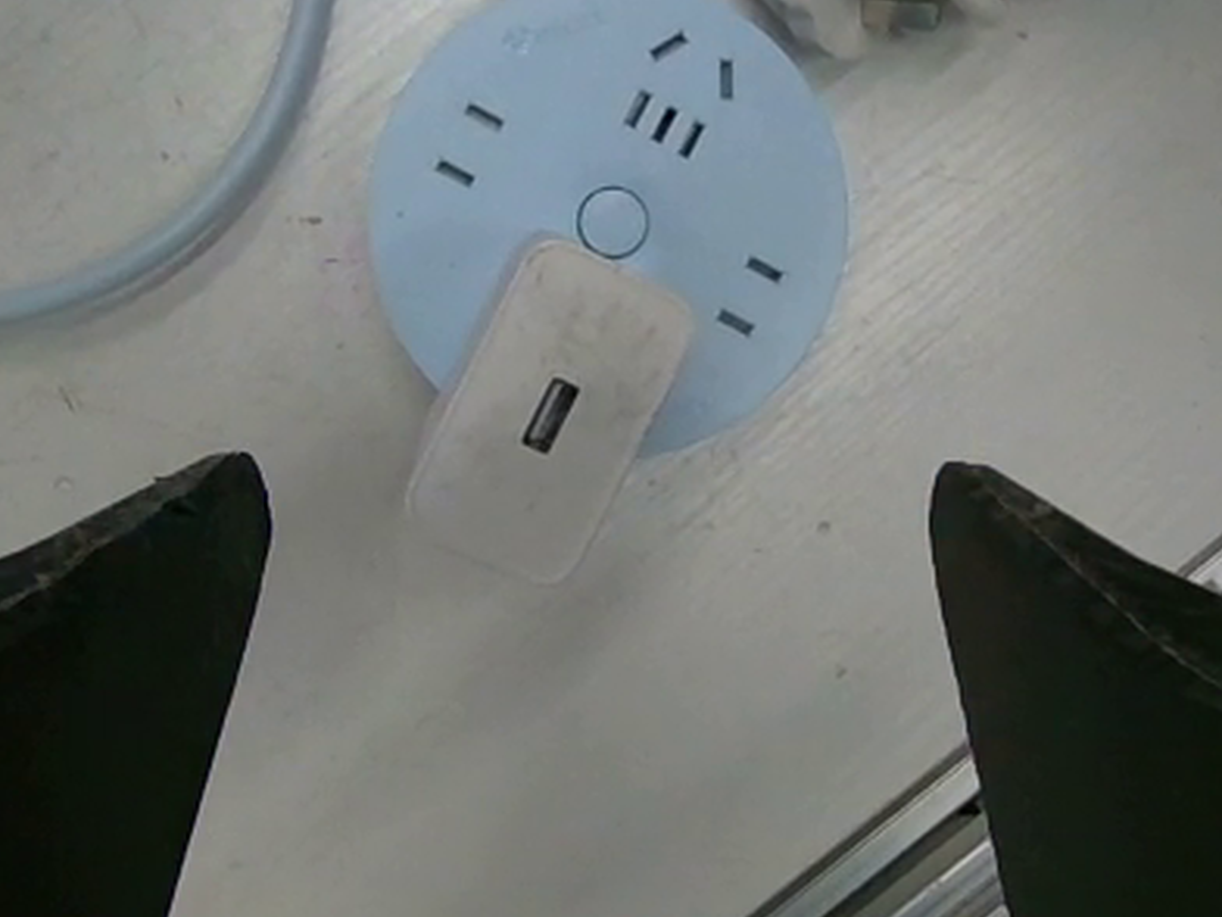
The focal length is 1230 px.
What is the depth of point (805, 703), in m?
0.30
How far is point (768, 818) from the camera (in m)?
0.30
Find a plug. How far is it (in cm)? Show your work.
Location: (531, 441)
Edge pixels: (474, 557), (619, 267)
Apparent size = √((619 - 474)² + (557 - 267)²) = 324 px
Actual size ≈ 5.3 cm
Distance = focal length · actual size / apparent size = 1230 · 5.3 / 324 = 20.1 cm
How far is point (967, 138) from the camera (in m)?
0.29
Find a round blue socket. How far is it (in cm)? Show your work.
Location: (615, 113)
Edge pixels: (383, 131), (839, 273)
Apparent size = √((839 - 383)² + (273 - 131)²) = 478 px
Actual size ≈ 9.9 cm
Distance = focal length · actual size / apparent size = 1230 · 9.9 / 478 = 25.5 cm
